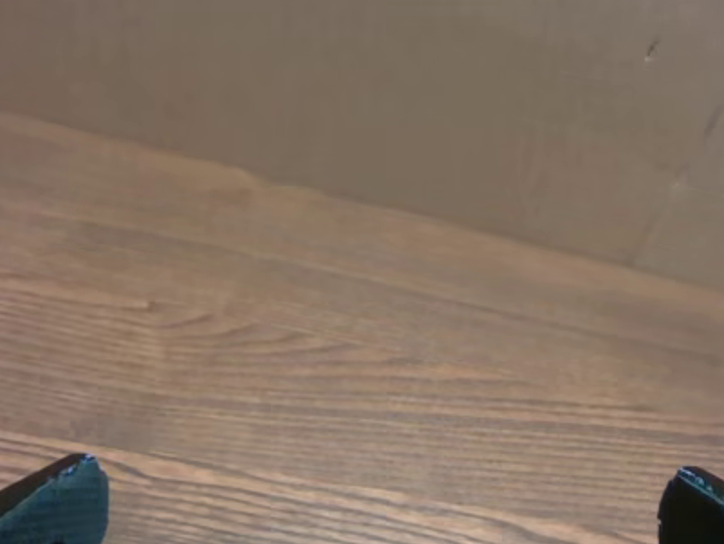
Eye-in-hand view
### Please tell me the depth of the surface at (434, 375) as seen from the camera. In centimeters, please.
Roughly 39.9 cm from the viewpoint.

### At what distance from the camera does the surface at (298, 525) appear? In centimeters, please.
27.6 cm from the camera.

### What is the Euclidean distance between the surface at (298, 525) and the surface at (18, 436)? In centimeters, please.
roughly 13.8 cm

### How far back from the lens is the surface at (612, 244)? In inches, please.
It's about 25.5 in away.

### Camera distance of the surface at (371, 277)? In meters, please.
0.490 m or so.

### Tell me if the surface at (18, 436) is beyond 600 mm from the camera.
no

